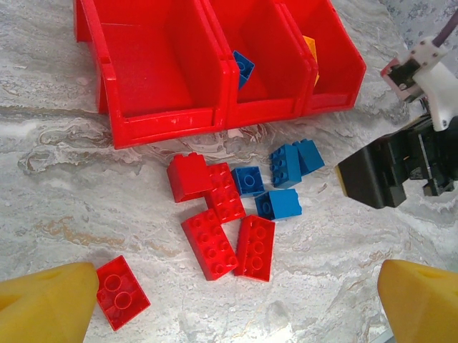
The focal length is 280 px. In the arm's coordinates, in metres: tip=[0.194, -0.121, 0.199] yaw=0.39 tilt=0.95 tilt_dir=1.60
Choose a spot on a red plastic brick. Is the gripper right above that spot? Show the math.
Red plastic brick: at (122, 298)
Spot straight below the gripper: (142, 288)
Error right in the picture ≈ -0.019 m
Error up in the picture ≈ -0.009 m
Picture right, in the arm's axes = (cos(yaw), sin(yaw)) = (cos(0.39), sin(0.39)) = (0.925, 0.380)
Picture up, in the arm's axes = (-sin(yaw), cos(yaw)) = (-0.380, 0.925)
Move = error right × picture right + error up × picture up = -0.019 × (0.925, 0.380) + (-0.009) × (-0.380, 0.925) = (-0.014, -0.016) m
Target = tip + move = (0.194, -0.121) + (-0.014, -0.016) = (0.180, -0.137) m
Length of the move = √((-0.014)² + (-0.016)²) = 0.021 m
Lined up (within 0.02 m)? 0.021 ≥ 0.02, so no
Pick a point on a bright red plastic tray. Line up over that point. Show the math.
Bright red plastic tray: at (167, 69)
Spot straight below the gripper: (142, 288)
Error right in the picture ≈ -0.004 m
Error up in the picture ≈ 0.249 m
Picture right, in the arm's axes = (cos(yaw), sin(yaw)) = (cos(0.39), sin(0.39)) = (0.925, 0.380)
Picture up, in the arm's axes = (-sin(yaw), cos(yaw)) = (-0.380, 0.925)
Move = error right × picture right + error up × picture up = -0.004 × (0.925, 0.380) + 0.249 × (-0.380, 0.925) = (-0.098, 0.229) m
Target = tip + move = (0.194, -0.121) + (-0.098, 0.229) = (0.096, 0.108) m
Length of the move = √((-0.098)² + 0.229²) = 0.249 m
Lined up already (within 0.02 m)? 0.249 ≥ 0.02, so no
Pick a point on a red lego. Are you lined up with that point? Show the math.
Red lego: at (255, 244)
Spot straight below the gripper: (142, 288)
Error right in the picture ≈ 0.106 m
Error up in the picture ≈ 0.044 m
Picture right, in the arm's axes = (cos(yaw), sin(yaw)) = (cos(0.39), sin(0.39)) = (0.925, 0.380)
Picture up, in the arm's axes = (-sin(yaw), cos(yaw)) = (-0.380, 0.925)
Move = error right × picture right + error up × picture up = 0.106 × (0.925, 0.380) + 0.044 × (-0.380, 0.925) = (0.081, 0.081) m
Target = tip + move = (0.194, -0.121) + (0.081, 0.081) = (0.275, -0.040) m
Length of the move = √(0.081² + 0.081²) = 0.115 m
Lined up (within 0.02 m)? 0.115 ≥ 0.02, so no
